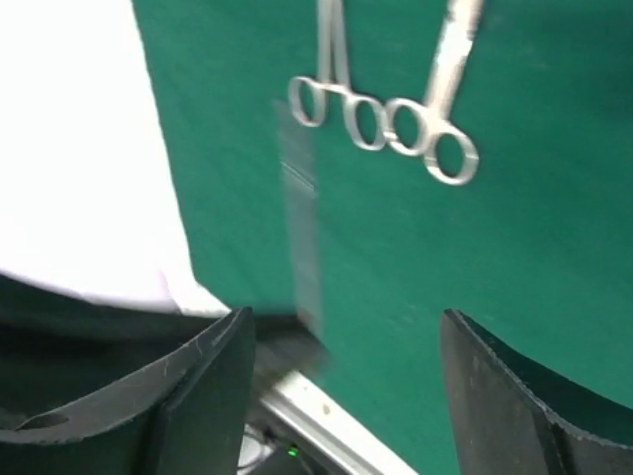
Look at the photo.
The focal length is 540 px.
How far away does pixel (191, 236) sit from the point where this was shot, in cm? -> 53.8 centimeters from the camera.
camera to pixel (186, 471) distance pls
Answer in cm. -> It's about 8.9 centimeters away.
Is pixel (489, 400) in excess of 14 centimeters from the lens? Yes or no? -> no
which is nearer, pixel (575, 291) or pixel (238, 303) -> Pixel (575, 291).
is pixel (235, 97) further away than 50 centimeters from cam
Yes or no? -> no
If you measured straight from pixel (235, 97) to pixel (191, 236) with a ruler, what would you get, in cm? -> Best guess: 21.3 centimeters.
